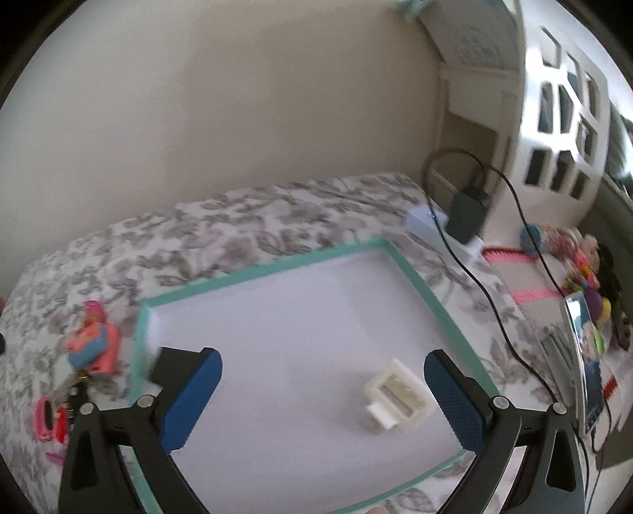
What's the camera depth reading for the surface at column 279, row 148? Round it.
Close to 0.44 meters.
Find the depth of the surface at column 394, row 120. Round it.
About 0.43 meters from the camera.
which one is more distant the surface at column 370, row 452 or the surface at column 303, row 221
The more distant is the surface at column 303, row 221.
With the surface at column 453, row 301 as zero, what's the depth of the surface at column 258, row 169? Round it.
Approximately 0.21 meters.
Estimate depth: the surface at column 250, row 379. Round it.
Approximately 0.19 meters.
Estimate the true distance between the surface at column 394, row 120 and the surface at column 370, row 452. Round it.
Estimated: 0.57 meters.
